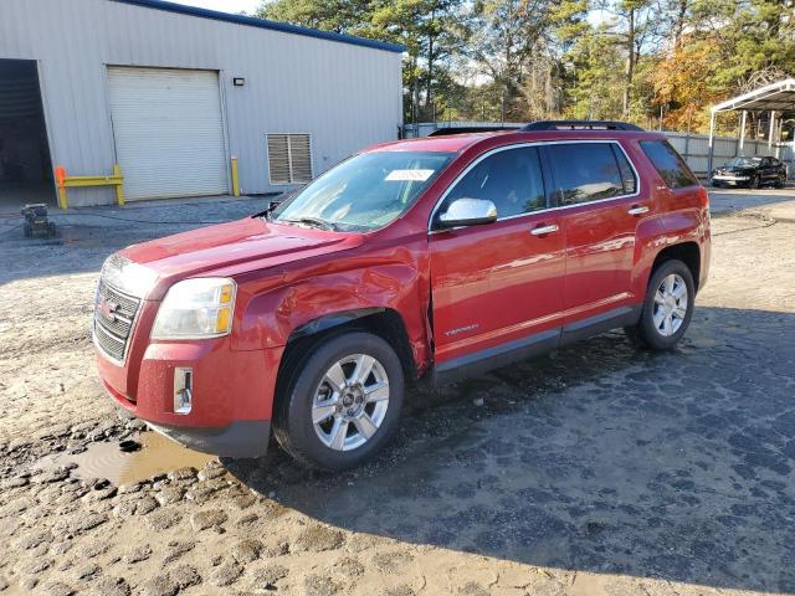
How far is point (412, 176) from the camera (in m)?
4.191
